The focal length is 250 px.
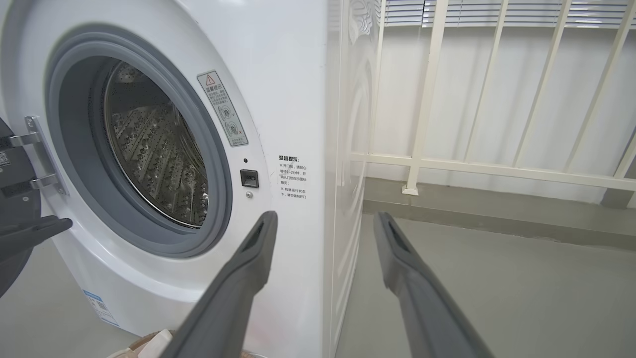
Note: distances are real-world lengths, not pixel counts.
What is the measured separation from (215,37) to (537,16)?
1159mm

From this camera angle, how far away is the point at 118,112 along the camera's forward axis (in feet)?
1.57

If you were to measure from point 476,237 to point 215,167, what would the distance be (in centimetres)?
102.8

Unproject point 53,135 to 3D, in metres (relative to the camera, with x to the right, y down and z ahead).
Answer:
(-0.418, -0.071, 0.373)

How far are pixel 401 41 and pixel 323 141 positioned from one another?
966 millimetres

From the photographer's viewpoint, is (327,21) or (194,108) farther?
(194,108)

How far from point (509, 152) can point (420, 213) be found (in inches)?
18.33

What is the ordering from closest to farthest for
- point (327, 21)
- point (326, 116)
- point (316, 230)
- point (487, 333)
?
1. point (327, 21)
2. point (326, 116)
3. point (316, 230)
4. point (487, 333)

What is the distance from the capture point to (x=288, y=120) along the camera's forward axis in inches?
9.12

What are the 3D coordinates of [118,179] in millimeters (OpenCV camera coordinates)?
(-384, 1, 470)

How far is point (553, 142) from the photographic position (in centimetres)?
97.4

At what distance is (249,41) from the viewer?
21.4 centimetres

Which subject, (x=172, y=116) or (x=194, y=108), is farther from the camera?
(x=172, y=116)

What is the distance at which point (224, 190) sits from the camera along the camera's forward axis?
1.022 feet

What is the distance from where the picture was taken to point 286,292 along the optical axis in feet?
1.06

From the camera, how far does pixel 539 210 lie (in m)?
1.01

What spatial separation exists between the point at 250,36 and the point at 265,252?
0.20m

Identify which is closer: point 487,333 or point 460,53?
point 487,333

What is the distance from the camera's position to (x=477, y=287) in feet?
2.36

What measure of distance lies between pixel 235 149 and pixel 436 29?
0.88m

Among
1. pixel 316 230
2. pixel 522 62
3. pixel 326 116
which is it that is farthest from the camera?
pixel 522 62

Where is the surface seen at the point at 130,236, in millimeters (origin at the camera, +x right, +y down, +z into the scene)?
(-320, 100, 419)

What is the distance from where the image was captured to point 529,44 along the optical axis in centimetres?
86.4
